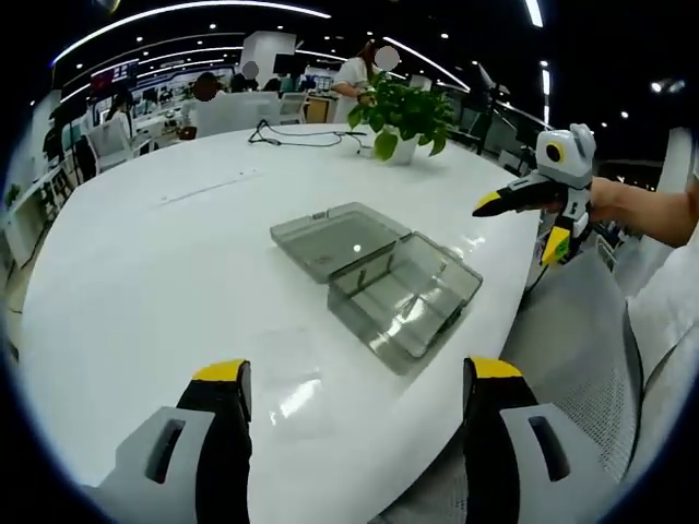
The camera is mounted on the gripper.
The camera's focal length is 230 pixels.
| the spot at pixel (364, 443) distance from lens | 145 mm |
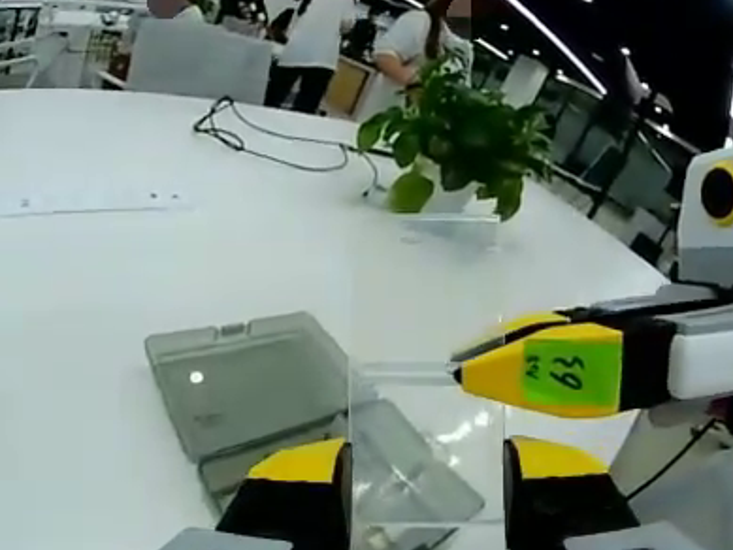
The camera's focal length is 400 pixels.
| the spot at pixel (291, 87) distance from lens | 2538 mm |
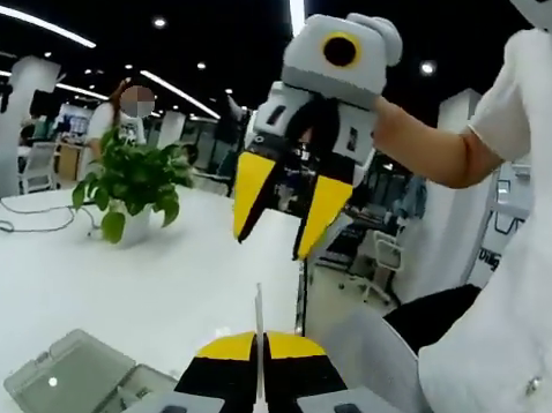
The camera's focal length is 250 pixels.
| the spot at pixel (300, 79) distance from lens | 166 mm |
